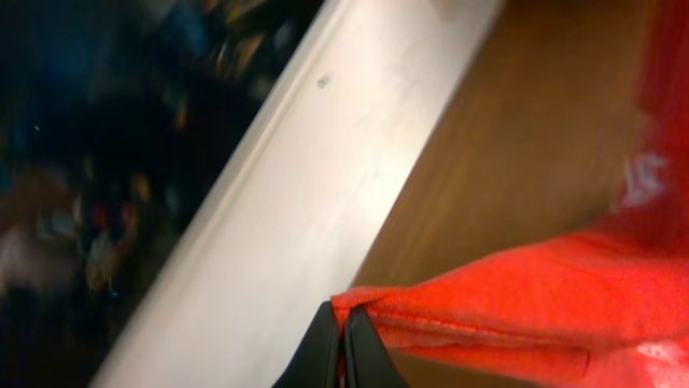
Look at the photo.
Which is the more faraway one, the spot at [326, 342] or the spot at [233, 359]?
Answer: spot at [233, 359]
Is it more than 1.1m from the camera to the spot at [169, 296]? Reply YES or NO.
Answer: NO
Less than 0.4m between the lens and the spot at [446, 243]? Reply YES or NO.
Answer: NO
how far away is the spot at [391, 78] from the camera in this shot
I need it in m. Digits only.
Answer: 0.779
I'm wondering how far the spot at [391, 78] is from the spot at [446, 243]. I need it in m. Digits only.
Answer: 0.379
